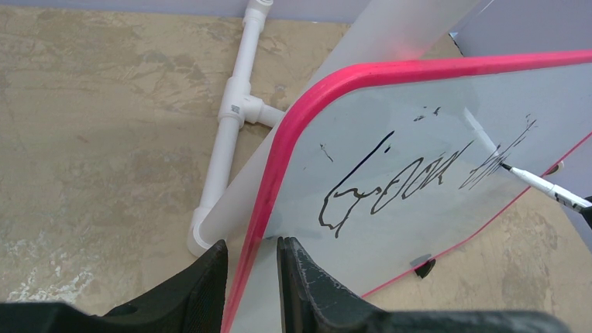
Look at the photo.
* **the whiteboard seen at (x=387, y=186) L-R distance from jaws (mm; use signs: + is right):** +64
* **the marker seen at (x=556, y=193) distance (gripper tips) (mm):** 236
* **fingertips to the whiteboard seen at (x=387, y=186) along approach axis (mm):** 31
